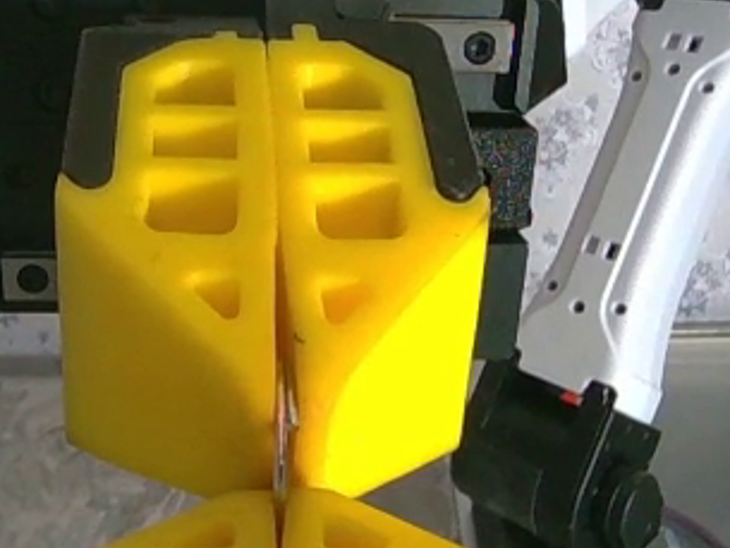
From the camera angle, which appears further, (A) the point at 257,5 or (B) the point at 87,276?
(A) the point at 257,5

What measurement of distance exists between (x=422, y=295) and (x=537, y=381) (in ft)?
1.171

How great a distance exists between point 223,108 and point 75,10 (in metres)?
0.045

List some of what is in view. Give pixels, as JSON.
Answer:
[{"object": "keyring", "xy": [286, 441]}]

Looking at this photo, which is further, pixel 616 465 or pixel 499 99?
pixel 616 465

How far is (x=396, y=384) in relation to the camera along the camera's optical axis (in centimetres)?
10.1

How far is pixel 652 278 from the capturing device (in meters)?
0.437

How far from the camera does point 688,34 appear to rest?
433 mm

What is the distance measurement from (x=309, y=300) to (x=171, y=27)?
0.189ft

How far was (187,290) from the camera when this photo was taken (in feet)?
0.309

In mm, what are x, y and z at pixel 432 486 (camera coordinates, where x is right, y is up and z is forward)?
(41, -134, 616)

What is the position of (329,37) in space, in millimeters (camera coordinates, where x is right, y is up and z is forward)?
(-5, 34, 132)

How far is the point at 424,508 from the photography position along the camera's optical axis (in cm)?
59.7

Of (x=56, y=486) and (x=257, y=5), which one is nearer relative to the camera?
(x=257, y=5)

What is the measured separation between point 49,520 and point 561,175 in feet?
1.464

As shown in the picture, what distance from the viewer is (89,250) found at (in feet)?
0.322

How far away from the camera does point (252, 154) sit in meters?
0.110

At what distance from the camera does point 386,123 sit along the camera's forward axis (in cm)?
11.8
